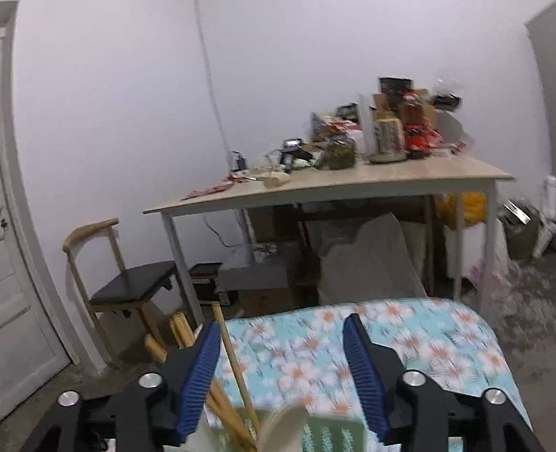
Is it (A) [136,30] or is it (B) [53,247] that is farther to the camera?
(A) [136,30]

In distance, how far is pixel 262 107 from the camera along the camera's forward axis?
2.116 metres

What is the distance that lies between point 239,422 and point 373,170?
0.863 m

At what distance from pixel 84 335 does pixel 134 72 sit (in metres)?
1.565

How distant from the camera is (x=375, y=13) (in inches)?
61.71

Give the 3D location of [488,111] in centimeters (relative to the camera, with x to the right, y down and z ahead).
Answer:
(139.9, -81.0, 148.4)

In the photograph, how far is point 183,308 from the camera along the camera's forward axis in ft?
5.795

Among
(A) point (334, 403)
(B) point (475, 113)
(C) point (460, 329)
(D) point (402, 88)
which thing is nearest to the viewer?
(A) point (334, 403)

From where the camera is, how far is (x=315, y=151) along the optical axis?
4.530ft

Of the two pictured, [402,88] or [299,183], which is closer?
[299,183]

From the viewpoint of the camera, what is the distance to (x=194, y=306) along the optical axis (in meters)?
1.185

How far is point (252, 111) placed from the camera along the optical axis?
2.159m

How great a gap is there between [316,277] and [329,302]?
125 millimetres

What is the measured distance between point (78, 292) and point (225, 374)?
1.150 meters

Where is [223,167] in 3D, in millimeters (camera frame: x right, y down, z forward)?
(-441, -480, 2311)

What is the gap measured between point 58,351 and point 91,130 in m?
1.228

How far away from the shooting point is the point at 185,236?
1.896 m

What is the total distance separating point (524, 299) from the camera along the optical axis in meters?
1.058

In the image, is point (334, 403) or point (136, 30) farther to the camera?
point (136, 30)

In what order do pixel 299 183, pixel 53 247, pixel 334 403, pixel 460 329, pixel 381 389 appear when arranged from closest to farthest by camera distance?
pixel 381 389, pixel 334 403, pixel 460 329, pixel 299 183, pixel 53 247

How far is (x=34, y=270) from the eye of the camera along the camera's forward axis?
1.103 m

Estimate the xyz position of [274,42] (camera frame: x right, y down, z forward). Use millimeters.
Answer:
(-29, -1403, 1915)

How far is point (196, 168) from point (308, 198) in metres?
1.446
